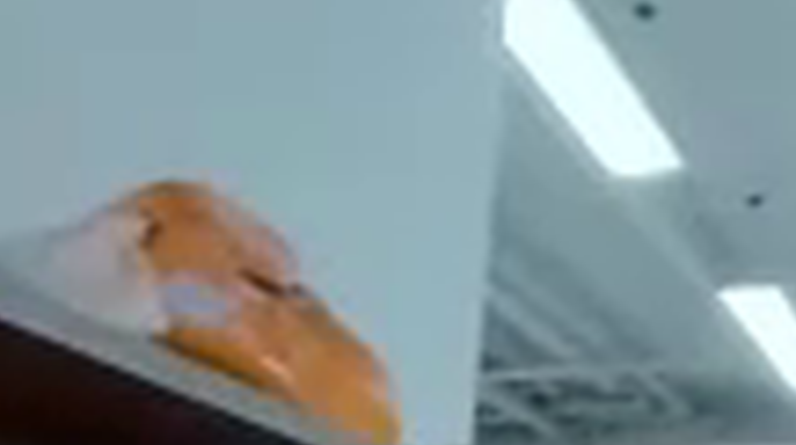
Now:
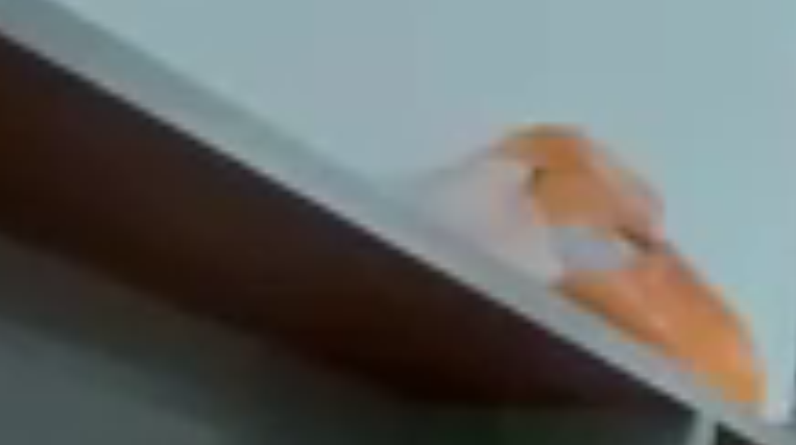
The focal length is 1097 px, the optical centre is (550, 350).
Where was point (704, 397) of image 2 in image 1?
[328, 436]
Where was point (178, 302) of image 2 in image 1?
out of view
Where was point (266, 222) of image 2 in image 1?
out of view
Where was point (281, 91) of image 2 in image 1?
out of view
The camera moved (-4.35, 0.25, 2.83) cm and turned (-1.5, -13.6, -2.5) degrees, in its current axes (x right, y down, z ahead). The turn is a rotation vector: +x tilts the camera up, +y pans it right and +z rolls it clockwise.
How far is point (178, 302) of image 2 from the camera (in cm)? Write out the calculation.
In image 1: out of view, so can't triangulate
Depth: about 35.9 cm
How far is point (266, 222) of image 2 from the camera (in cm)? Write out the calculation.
In image 1: out of view, so can't triangulate
Depth: about 26.6 cm
